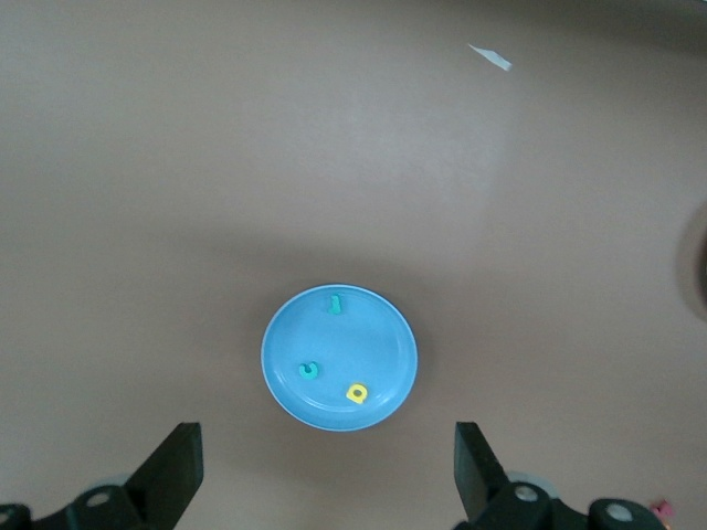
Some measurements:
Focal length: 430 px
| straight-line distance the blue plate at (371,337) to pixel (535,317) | 21.4 centimetres |
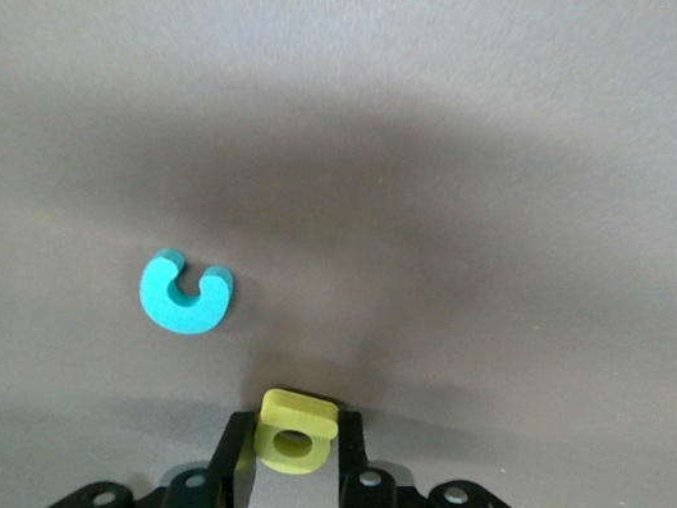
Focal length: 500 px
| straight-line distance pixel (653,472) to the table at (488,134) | 13.1 centimetres |
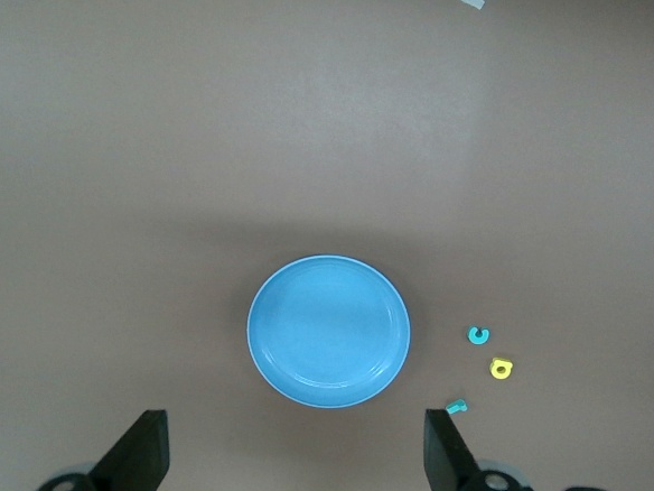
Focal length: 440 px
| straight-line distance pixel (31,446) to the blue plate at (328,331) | 45.9 centimetres |
